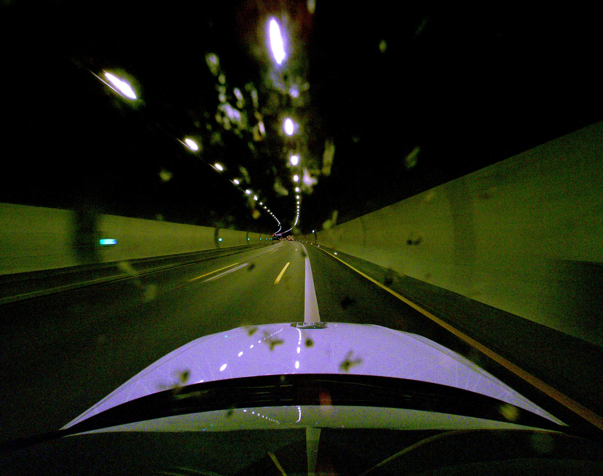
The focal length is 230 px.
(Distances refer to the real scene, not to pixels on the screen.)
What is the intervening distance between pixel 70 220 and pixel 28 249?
2256mm

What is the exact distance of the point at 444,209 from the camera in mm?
6687

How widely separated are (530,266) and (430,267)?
10.5 ft

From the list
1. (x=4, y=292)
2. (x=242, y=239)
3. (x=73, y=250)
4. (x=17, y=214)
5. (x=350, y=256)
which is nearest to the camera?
(x=4, y=292)

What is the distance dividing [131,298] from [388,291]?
23.0 ft

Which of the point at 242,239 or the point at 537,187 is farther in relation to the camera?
the point at 242,239

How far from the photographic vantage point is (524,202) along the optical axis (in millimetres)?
4249

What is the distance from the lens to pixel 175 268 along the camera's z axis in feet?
40.1

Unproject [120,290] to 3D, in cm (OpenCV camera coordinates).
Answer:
(-584, 166, 711)

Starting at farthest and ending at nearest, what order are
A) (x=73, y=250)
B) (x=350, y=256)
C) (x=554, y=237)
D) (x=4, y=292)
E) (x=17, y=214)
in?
(x=350, y=256) > (x=73, y=250) > (x=17, y=214) > (x=4, y=292) > (x=554, y=237)

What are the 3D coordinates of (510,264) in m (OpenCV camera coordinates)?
(4.16, 0.56, 4.58)

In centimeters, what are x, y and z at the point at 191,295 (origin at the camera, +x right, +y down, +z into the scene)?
(-315, 160, 623)

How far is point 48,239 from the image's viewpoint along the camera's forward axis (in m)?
11.1

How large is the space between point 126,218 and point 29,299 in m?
11.6

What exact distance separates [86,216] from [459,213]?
17981 mm

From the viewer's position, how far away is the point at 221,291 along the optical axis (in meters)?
6.66

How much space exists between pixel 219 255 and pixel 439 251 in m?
16.6

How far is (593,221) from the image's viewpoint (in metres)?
3.26

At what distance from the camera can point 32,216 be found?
410 inches

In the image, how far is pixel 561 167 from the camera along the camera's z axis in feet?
11.6

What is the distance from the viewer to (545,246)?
3933 mm

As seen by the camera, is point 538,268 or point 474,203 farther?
point 474,203
